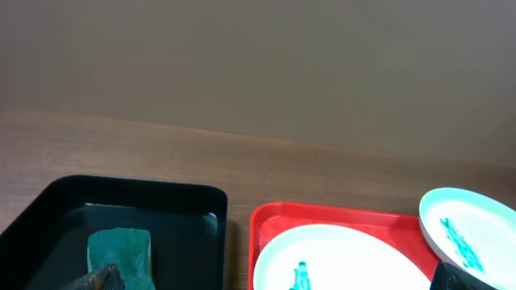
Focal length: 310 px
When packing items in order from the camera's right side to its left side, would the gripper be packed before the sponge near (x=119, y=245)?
yes
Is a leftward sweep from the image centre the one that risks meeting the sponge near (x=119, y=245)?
yes
